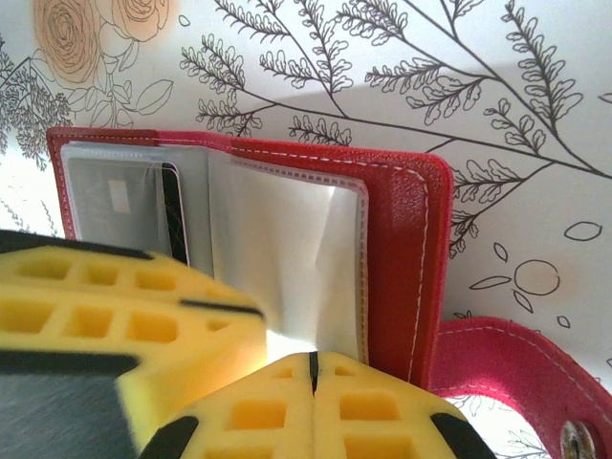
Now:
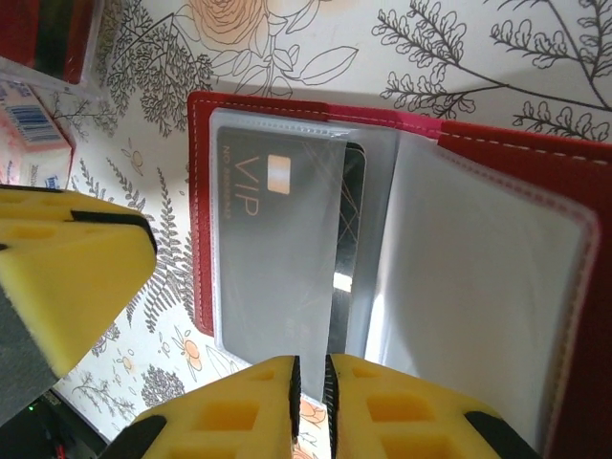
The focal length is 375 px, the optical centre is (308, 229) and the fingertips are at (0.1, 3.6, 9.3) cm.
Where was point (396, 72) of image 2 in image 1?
[203, 98]
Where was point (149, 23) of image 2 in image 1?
[12, 67]
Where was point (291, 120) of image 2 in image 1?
[123, 147]
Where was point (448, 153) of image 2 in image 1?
[244, 161]
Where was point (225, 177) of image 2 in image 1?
[81, 203]
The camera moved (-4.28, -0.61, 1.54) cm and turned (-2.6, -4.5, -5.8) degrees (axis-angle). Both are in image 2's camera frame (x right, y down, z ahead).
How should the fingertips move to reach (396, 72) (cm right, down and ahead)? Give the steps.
Same point in image 1: (203, 98)
Lens distortion: small
With the camera's turn undone = (203, 98) rotated by (2.6, 4.5, 5.8) degrees = (247, 73)
Parallax in x = 247 - 396 = -149 px
Pixels from centre = 247 - 308 = -61 px
Depth = (focal length · move right - pixels from centre · move ahead) / parallax = (375 · (-4.28) - (-61) · 1.54) / (-149) = (-1605 - (-93.94)) / (-149) = -1511.06 / (-149) = 10.1 cm
Right of the camera = (x - centre x) · depth / focal length = (396 - 308) · 10.1 / 375 = 2.4 cm
Down from the camera = (y - centre y) · depth / focal length = (72 - 229) · 10.1 / 375 = -4.2 cm
Offset = (right, down, depth) - fingertips = (2.4, -4.2, 10.1) - (0.1, 3.6, 9.3) = (2.3, -7.8, 0.8) cm
Between the fingers? no
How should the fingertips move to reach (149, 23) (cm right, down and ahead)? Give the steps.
Same point in image 1: (12, 67)
Lens distortion: small
With the camera's turn undone = (12, 67) rotated by (2.6, 4.5, 5.8) degrees = (69, 29)
Parallax in x = 69 - 149 = -80 px
Pixels from centre = 69 - 308 = -239 px
Depth = (focal length · move right - pixels from centre · move ahead) / parallax = (375 · (-4.28) - (-239) · 1.54) / (-80) = (-1605 - (-368.06)) / (-80) = -1236.94 / (-80) = 15.5 cm
Right of the camera ≈ -6.6 cm
Down from the camera ≈ -8.7 cm
Offset = (right, down, depth) - fingertips = (-6.6, -8.7, 15.5) - (0.1, 3.6, 9.3) = (-6.7, -12.3, 6.2) cm
Between the fingers? no
